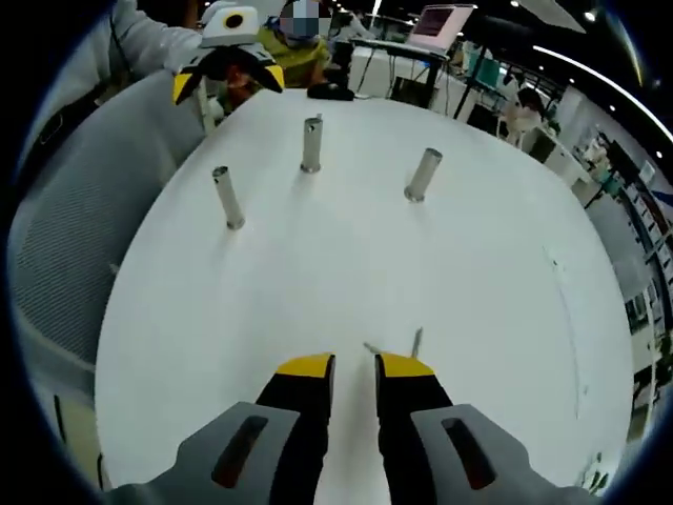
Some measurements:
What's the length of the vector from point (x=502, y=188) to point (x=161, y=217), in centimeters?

About 51.8 centimeters, straight-line.

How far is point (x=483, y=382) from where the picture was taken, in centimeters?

Roughly 14.3 centimeters from the viewpoint.

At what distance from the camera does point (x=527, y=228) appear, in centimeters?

I'd estimate 27.5 centimeters.

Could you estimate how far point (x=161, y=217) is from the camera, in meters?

Looks like 0.182 meters.

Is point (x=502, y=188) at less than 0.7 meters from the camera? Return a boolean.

true

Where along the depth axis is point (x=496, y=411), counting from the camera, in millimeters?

127 millimeters from the camera.

